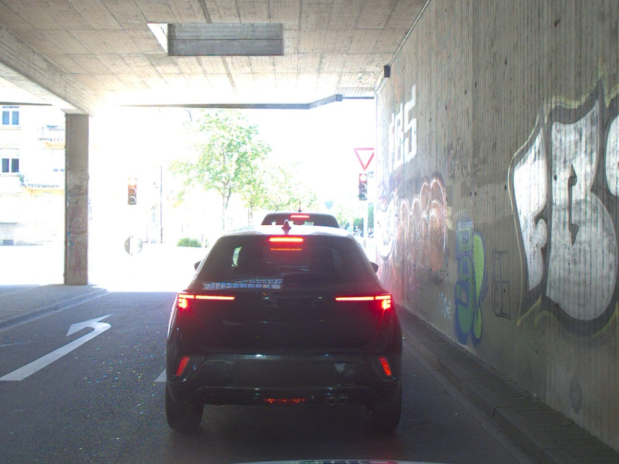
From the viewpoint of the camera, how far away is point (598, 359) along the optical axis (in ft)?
14.7

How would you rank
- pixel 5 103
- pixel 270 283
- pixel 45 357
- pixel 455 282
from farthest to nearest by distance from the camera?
pixel 5 103, pixel 455 282, pixel 45 357, pixel 270 283

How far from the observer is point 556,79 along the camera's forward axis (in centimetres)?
525

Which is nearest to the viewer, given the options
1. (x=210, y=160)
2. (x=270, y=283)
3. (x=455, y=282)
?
(x=270, y=283)

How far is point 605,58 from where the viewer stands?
4403 mm

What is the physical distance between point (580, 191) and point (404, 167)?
7.33 metres

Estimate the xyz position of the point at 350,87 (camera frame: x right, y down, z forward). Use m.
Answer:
(1.04, -3.45, 15.66)

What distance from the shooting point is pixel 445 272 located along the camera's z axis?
29.0 feet

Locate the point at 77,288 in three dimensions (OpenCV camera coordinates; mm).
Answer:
(-5434, 1253, 14668)

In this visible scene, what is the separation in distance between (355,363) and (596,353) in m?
1.76

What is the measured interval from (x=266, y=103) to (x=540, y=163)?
501 inches

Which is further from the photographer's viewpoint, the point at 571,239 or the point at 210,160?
the point at 210,160

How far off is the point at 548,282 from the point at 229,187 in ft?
182

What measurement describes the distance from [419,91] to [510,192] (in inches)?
184

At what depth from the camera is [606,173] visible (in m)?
4.38

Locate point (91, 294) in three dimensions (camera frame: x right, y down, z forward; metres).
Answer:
(-4.77, 1.30, 13.75)

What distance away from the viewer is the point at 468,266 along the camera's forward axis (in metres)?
7.73

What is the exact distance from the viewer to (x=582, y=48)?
4.69 meters

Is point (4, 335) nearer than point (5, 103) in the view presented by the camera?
Yes

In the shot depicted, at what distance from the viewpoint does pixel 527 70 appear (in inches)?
229

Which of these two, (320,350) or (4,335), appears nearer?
(320,350)

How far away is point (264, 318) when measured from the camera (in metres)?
4.28

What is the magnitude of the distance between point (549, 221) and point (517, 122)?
3.98ft
